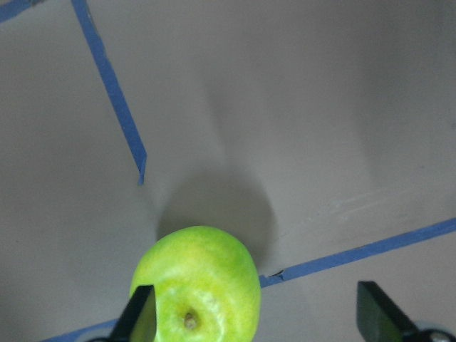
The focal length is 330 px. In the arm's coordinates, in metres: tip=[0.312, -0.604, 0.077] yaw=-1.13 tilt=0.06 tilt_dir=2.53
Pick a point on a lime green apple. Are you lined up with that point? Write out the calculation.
Lime green apple: pixel (200, 268)
Spot straight below the gripper: (252, 254)
Gap right in the picture ≈ -0.029 m
Gap up in the picture ≈ 0.000 m
Picture right, in the arm's axes = (cos(yaw), sin(yaw)) = (cos(-1.13), sin(-1.13)) = (0.427, -0.904)
Picture up, in the arm's axes = (-sin(yaw), cos(yaw)) = (0.904, 0.427)
Move = gap right × picture right + gap up × picture up = -0.029 × (0.427, -0.904) + 0.000 × (0.904, 0.427) = (-0.012, 0.026) m
New position = tip + move = (0.312, -0.604) + (-0.012, 0.026) = (0.300, -0.578) m
Length of the move = √((-0.012)² + 0.026²) = 0.029 m
Lined up (within 0.02 m)? 0.029 ≥ 0.02, so no
